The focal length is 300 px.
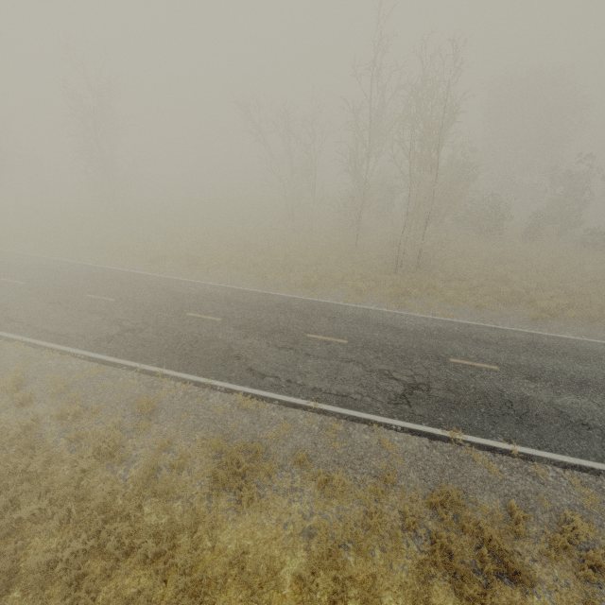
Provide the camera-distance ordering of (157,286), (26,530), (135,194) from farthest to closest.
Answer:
(135,194)
(157,286)
(26,530)

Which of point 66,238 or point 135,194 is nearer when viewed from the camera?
point 66,238

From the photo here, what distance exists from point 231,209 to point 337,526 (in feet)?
111

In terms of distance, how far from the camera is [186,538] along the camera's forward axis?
21.6ft

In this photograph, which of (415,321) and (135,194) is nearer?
(415,321)

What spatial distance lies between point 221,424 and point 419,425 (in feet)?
19.9

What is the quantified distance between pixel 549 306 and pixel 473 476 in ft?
42.3

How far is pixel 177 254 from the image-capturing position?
853 inches

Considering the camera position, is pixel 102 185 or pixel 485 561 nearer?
pixel 485 561

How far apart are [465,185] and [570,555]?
3039 cm

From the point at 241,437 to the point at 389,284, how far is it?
12.9 metres

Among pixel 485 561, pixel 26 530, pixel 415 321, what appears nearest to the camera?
pixel 485 561

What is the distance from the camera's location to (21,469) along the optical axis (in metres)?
7.78

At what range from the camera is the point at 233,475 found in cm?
784

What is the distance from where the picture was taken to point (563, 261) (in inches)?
918

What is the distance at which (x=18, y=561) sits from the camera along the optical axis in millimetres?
6301

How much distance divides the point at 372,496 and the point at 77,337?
12.6 m

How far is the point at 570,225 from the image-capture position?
2997cm

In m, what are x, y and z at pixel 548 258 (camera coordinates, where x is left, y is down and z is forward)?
(-19.47, -3.48, 23.92)

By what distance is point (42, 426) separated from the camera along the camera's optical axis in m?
8.95

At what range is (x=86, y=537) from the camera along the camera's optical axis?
6.28 m

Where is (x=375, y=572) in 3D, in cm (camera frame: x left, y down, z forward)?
(-153, 564, 632)
